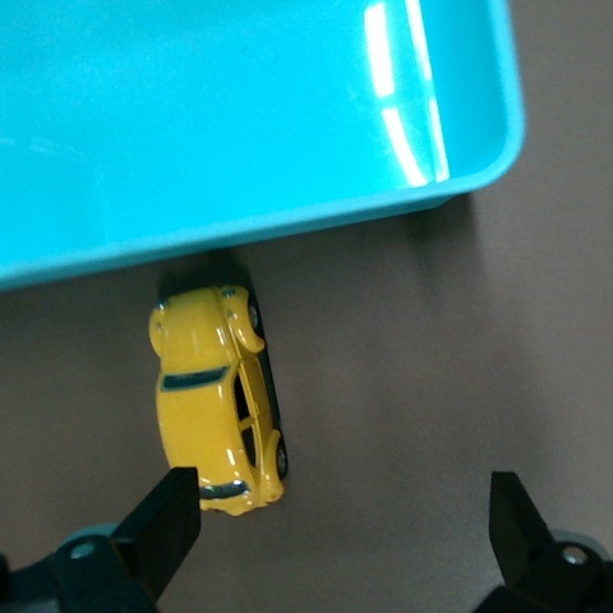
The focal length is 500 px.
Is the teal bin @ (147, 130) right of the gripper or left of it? left
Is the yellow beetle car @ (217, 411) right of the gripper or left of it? left
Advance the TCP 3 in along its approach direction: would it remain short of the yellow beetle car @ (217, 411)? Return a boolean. false
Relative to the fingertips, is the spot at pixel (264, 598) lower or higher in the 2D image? lower
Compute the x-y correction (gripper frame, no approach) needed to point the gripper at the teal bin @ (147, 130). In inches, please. left 3.8 in, up 5.6 in
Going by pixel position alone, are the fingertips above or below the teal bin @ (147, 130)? below
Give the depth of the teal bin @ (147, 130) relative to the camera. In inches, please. 9.1 in
